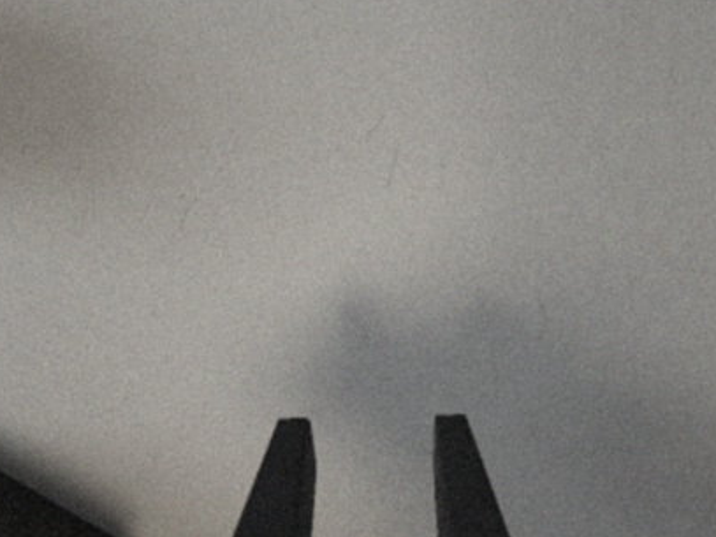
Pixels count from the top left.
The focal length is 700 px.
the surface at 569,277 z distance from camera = 168 mm.
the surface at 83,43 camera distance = 173 mm.
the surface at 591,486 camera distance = 177 mm.
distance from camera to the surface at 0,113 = 179 mm.
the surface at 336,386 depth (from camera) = 181 mm.
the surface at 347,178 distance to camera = 171 mm.
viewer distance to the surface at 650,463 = 174 mm.
